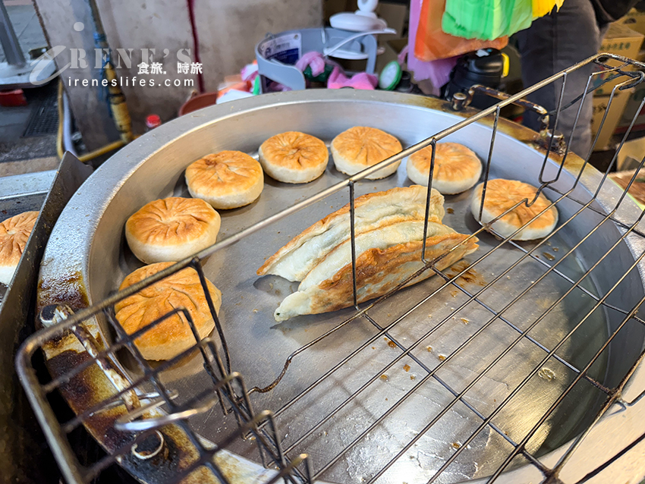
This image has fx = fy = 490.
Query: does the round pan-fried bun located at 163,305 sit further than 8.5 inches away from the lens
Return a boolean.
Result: True
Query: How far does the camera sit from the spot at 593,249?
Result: About 48 centimetres from the camera.
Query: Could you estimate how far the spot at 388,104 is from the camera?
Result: I'd say 61 centimetres.
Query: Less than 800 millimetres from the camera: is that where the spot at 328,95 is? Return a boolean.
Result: True
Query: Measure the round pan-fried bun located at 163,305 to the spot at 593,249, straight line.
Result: 41 centimetres or so.
